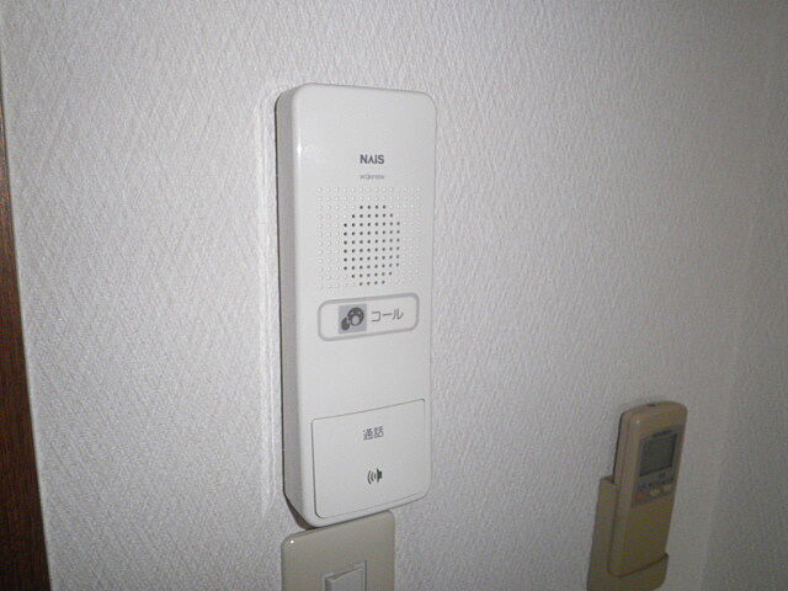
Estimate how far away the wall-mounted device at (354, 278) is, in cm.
30.0
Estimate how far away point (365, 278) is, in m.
0.287
